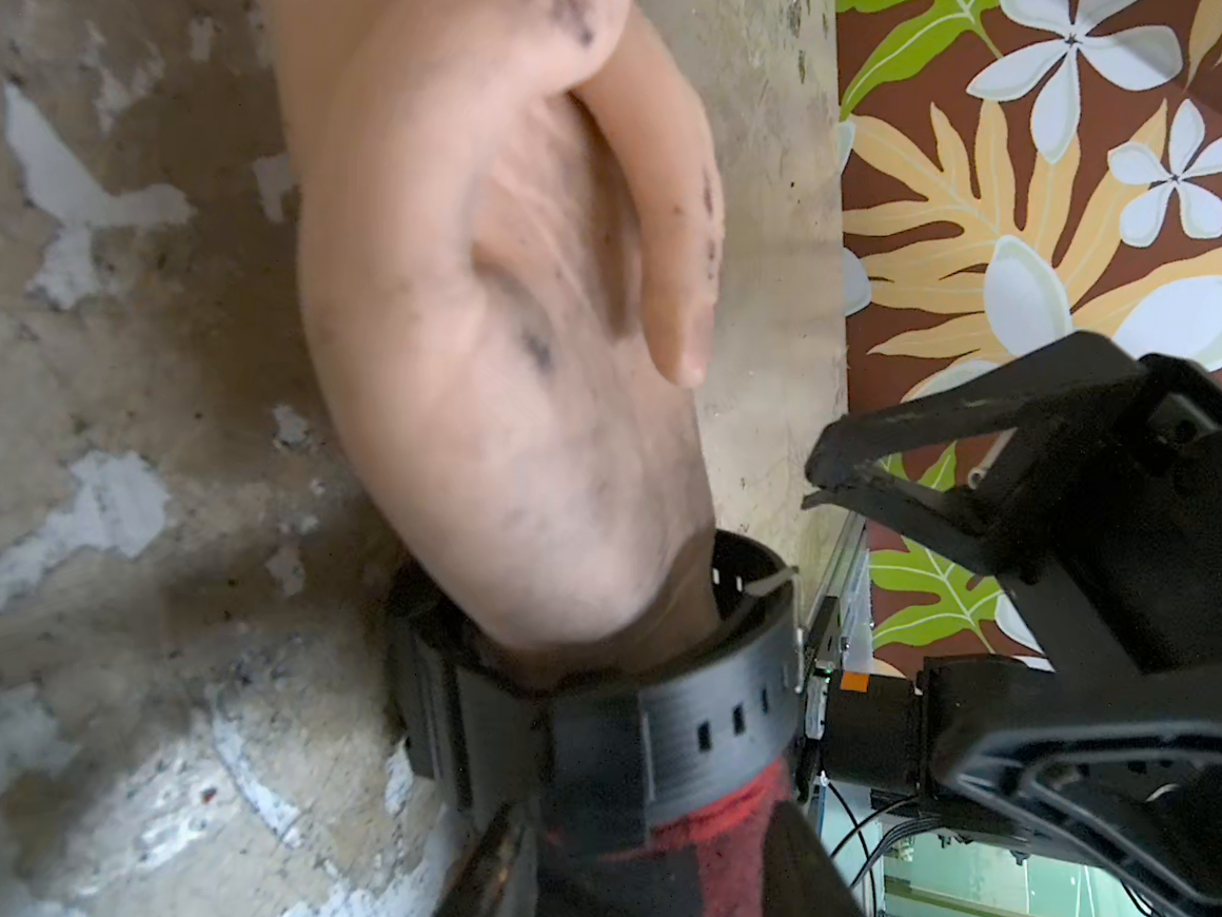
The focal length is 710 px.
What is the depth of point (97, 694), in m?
0.090
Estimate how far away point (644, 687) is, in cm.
10.1
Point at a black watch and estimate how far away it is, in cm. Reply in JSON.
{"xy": [626, 750], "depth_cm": 10.1}
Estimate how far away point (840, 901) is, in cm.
7.5
